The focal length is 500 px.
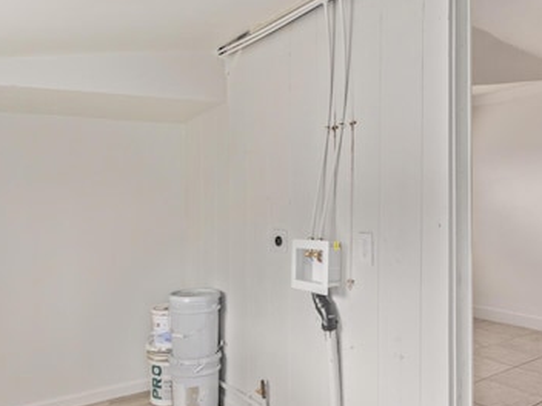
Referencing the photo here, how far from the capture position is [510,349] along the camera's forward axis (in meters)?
4.23

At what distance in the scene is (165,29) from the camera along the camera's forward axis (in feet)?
8.67

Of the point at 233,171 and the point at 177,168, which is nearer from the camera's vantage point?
the point at 233,171

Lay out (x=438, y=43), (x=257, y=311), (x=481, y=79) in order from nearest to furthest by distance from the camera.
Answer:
(x=438, y=43) < (x=257, y=311) < (x=481, y=79)

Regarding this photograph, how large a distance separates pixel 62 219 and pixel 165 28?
154cm

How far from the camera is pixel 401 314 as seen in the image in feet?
6.53

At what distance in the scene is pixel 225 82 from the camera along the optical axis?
3242 millimetres

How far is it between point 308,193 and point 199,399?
1.51 meters

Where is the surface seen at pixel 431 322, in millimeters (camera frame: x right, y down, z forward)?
(613, 454, 1849)

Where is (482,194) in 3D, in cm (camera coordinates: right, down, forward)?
(234, -9, 536)

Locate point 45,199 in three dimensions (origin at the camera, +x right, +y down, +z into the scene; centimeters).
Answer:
(-147, -2, 337)

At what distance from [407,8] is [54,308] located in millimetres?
2841

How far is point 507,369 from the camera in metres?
3.74

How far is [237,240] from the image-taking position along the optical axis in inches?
125

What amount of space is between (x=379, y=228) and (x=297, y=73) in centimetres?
98

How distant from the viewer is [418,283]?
1.92 meters

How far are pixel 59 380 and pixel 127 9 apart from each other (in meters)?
2.44

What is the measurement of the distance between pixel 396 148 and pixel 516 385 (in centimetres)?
243

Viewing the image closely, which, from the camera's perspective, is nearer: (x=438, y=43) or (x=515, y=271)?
(x=438, y=43)

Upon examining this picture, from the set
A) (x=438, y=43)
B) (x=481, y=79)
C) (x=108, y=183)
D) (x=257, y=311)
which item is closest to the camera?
(x=438, y=43)

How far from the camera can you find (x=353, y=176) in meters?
2.24

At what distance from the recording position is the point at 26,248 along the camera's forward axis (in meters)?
3.31

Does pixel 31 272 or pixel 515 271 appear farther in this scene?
pixel 515 271
